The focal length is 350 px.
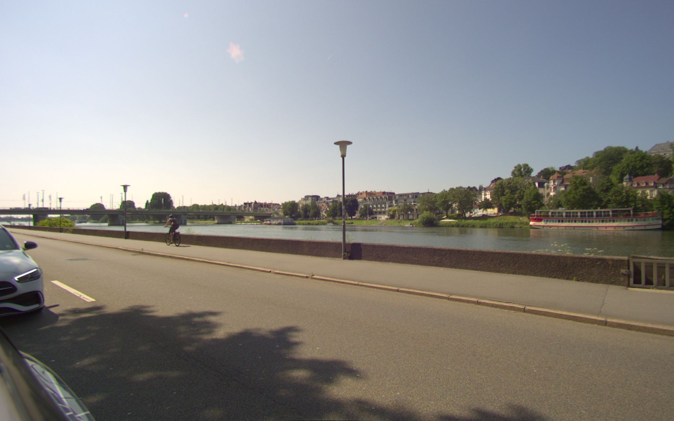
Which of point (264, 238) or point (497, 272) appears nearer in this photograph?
point (497, 272)

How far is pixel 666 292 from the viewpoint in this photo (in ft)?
21.1

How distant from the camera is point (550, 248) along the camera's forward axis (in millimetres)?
8896

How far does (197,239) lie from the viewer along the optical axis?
743 inches

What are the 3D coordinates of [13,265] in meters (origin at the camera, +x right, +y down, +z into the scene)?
(-4.93, 0.84, 5.43)

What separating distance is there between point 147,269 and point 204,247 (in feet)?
25.5

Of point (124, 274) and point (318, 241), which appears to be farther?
point (318, 241)

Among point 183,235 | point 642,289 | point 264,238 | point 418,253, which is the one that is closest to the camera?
point 642,289

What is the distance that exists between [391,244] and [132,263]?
9.19 m

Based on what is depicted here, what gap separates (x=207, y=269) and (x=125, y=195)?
1963 cm

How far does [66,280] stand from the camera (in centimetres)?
854

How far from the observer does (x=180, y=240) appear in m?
18.3

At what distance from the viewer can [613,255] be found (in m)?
7.26

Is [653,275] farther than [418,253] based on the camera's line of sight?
No

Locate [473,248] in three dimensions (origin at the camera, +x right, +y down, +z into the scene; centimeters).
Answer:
(372, 101, 919)

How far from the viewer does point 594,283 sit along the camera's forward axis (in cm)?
727

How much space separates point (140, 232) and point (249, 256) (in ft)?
51.2

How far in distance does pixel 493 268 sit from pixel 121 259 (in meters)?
13.8

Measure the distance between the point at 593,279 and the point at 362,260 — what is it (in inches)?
241

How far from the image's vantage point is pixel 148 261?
13222 mm

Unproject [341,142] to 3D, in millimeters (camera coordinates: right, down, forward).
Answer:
(337, -2207, 11975)

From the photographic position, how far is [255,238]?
1873cm

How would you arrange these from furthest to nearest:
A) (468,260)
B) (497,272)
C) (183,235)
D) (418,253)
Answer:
1. (183,235)
2. (418,253)
3. (468,260)
4. (497,272)
